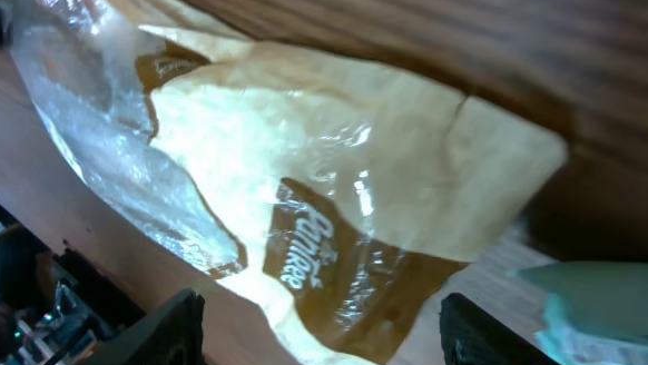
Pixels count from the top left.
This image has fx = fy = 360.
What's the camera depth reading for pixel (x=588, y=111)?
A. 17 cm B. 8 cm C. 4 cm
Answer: B
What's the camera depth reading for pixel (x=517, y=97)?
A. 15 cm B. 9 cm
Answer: B
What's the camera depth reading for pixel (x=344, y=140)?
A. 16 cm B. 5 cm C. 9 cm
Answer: C
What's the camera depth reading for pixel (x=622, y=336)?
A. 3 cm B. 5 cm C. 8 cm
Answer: C
